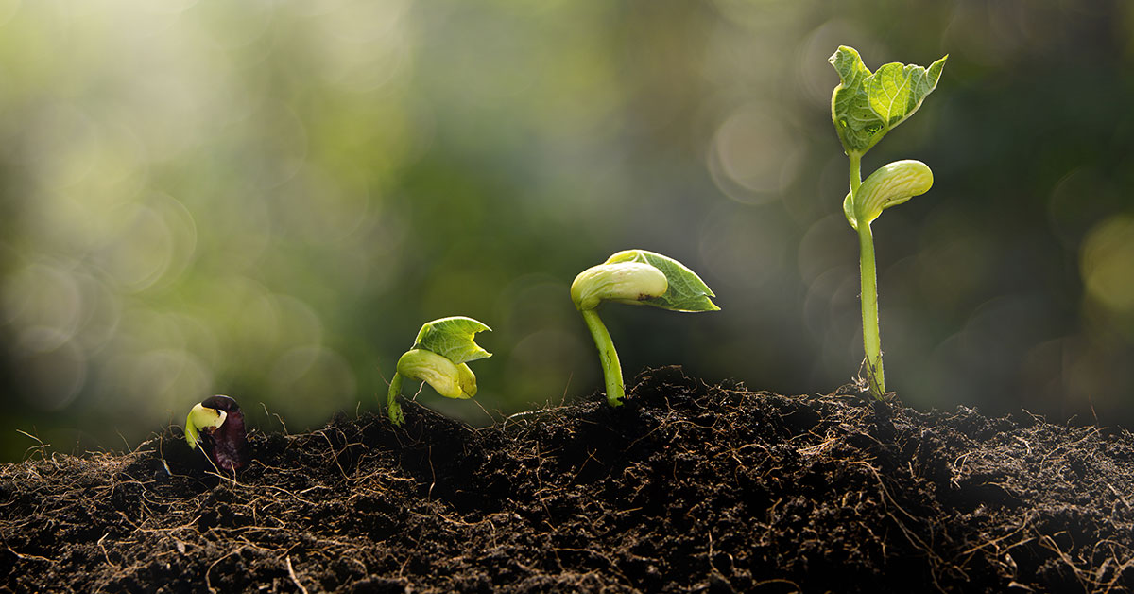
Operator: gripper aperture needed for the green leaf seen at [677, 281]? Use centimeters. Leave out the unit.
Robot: 1.0
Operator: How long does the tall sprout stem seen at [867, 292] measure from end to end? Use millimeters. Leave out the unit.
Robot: 53
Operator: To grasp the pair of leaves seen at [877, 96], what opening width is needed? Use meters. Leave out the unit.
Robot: 0.027
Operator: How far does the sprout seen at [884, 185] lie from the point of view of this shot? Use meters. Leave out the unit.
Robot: 0.157
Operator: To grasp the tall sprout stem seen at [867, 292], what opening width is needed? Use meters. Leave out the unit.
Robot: 0.003
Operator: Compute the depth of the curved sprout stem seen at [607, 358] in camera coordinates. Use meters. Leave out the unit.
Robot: 0.169
